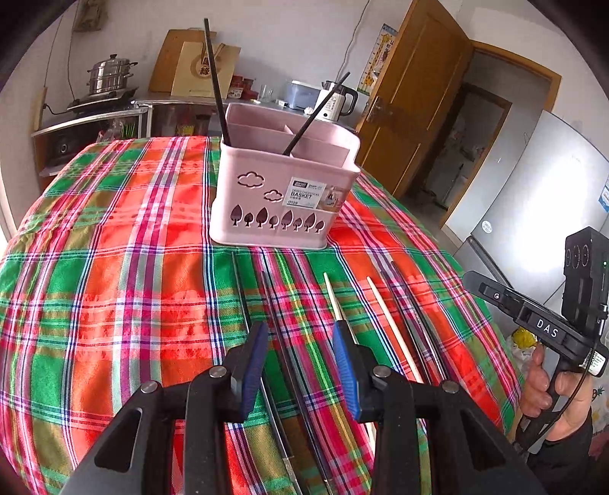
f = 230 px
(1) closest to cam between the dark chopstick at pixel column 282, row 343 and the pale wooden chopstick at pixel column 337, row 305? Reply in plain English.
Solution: Measured from the camera, the closer of the dark chopstick at pixel column 282, row 343 and the pale wooden chopstick at pixel column 337, row 305 is the dark chopstick.
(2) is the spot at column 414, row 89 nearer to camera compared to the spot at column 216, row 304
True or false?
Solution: False.
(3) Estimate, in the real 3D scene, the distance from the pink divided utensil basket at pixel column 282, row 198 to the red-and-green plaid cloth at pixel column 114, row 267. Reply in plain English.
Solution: The vector from the pink divided utensil basket at pixel column 282, row 198 to the red-and-green plaid cloth at pixel column 114, row 267 has a length of 18.6 cm.
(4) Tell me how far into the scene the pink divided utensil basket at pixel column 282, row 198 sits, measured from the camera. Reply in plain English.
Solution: The pink divided utensil basket at pixel column 282, row 198 lies at roughly 23.2 cm from the camera.
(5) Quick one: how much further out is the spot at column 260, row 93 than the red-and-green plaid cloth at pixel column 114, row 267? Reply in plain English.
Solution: Depth-wise, the spot at column 260, row 93 exceeds the red-and-green plaid cloth at pixel column 114, row 267 by 97.5 cm.
